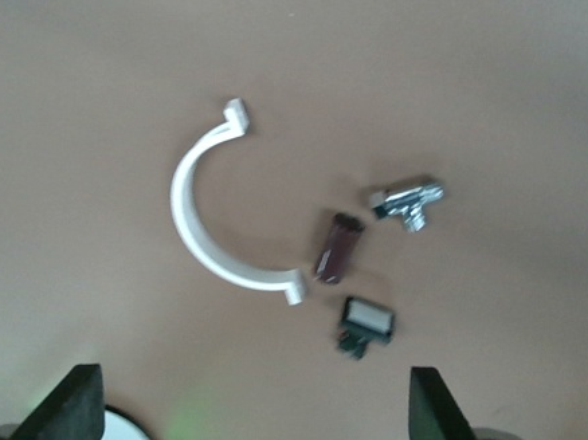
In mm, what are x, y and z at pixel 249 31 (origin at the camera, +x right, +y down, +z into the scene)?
(-36, -152, 411)

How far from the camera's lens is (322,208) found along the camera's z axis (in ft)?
1.553

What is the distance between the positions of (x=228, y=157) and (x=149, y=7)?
0.464ft

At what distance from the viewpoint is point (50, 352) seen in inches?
24.83

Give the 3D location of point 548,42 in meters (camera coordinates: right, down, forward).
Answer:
(0.186, -0.130, 0.375)

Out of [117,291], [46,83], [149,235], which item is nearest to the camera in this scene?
[46,83]

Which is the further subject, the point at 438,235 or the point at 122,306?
the point at 122,306

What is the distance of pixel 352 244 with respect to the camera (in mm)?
460

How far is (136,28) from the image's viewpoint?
427 millimetres

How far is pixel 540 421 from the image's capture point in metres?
0.541

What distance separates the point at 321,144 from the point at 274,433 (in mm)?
367

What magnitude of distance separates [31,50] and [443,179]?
379mm

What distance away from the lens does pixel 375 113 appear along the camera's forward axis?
42.4 centimetres

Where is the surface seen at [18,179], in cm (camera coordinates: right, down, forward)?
(-28.0, -4.2, 52.2)

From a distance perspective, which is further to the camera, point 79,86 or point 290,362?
point 290,362

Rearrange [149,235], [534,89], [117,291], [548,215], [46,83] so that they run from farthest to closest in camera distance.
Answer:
1. [117,291]
2. [149,235]
3. [46,83]
4. [548,215]
5. [534,89]

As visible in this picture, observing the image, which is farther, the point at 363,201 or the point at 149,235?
the point at 149,235

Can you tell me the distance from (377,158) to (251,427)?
1.211 feet

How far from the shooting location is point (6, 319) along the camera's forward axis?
2.035ft

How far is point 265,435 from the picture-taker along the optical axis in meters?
0.627

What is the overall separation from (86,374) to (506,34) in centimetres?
36.5

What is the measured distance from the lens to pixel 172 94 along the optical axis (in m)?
0.449

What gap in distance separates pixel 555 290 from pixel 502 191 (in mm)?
111
